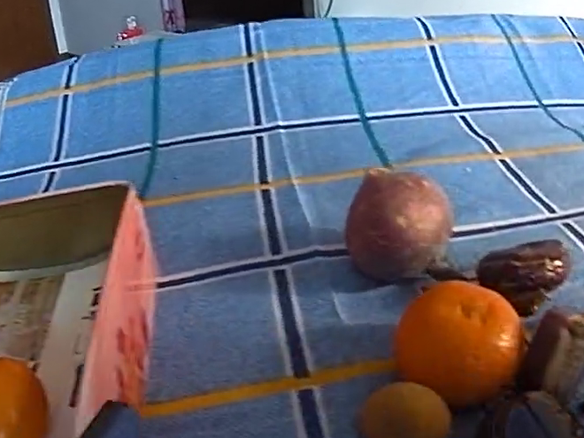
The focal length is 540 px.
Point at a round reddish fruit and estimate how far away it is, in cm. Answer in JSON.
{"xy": [398, 225], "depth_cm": 21.7}
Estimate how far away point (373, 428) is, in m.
0.164
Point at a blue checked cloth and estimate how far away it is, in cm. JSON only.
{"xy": [427, 100], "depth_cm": 40.8}
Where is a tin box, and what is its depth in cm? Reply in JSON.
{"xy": [127, 296], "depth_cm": 19.6}
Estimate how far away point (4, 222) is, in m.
0.241
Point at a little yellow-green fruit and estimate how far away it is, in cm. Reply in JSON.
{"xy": [405, 421], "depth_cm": 16.0}
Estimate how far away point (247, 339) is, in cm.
21.7
